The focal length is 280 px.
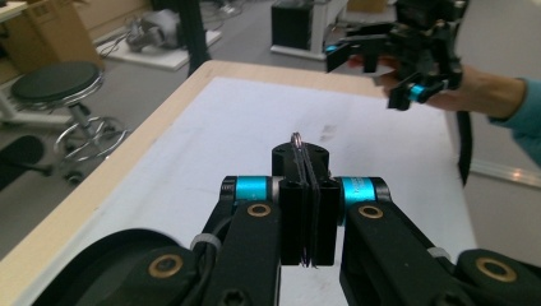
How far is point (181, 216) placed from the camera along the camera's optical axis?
0.39 meters

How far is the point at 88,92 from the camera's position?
1068 mm

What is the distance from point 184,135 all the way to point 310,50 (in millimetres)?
1868

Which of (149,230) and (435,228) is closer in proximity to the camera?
(149,230)

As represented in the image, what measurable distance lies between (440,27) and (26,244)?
0.57 metres

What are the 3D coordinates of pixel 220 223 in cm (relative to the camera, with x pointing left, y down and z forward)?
(1.4, 1.9, 7.4)

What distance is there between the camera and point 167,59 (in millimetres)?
2110

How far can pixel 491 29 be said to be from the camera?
2281 millimetres

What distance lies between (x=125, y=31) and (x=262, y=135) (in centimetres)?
273.9

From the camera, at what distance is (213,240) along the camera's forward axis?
0.07 metres

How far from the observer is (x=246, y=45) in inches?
92.83

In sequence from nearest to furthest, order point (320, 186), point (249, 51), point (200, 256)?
1. point (200, 256)
2. point (320, 186)
3. point (249, 51)

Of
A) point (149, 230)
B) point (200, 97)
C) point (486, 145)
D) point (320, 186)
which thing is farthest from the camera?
point (486, 145)

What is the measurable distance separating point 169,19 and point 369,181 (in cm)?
241.8

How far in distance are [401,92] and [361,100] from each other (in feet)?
1.03

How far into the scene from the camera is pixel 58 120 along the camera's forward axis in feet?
4.99

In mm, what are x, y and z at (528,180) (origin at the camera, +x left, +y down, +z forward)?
(-1227, 131, 1307)

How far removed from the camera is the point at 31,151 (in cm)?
21.9

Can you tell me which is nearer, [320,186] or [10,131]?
[320,186]

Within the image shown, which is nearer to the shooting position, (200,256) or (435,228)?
(200,256)

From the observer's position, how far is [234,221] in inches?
2.65

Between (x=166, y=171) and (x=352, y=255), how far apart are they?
16.58 inches

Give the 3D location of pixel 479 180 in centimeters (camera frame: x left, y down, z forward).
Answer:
(-99.9, 13.2, 131.6)
